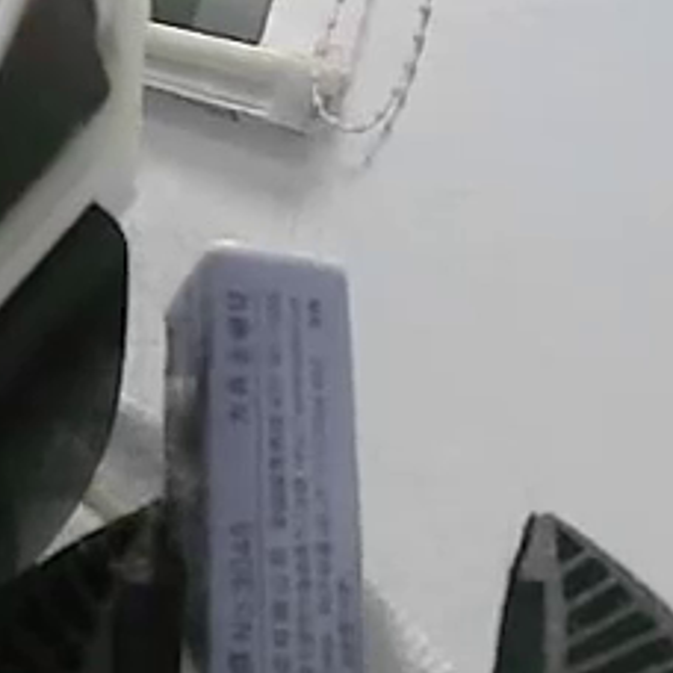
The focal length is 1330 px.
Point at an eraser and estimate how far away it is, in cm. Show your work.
Position in the image: (267, 544)
Edge pixels: (194, 579), (362, 571)
Size in the image = √((362 − 194)² + (579 − 571)²) = 168 px
Actual size ≈ 1.6 cm
Depth = focal length × actual size / size in the image = 1330 × 1.6 / 168 = 12.7 cm
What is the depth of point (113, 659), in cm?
11.5
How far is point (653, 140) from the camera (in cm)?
49.7
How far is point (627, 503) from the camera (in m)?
0.48
